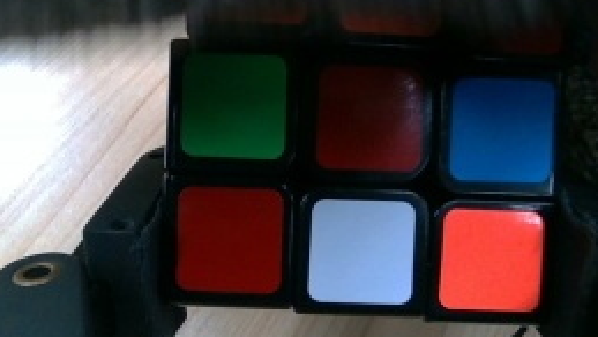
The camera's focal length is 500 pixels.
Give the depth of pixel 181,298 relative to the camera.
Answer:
roughly 8.2 cm
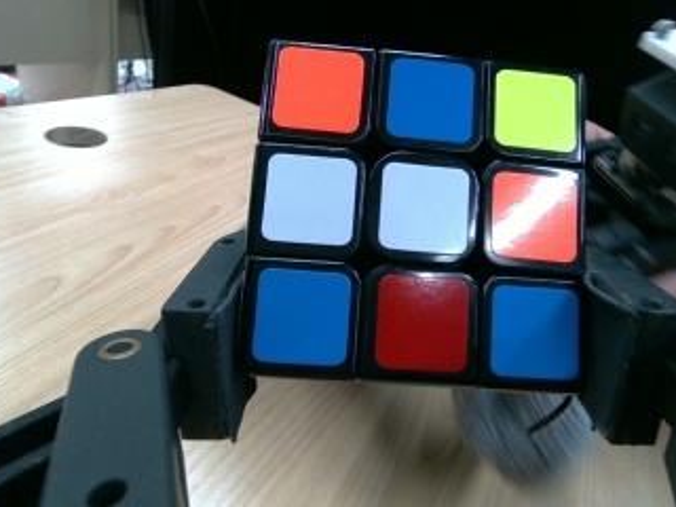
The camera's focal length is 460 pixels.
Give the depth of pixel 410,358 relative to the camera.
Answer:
roughly 8.3 cm
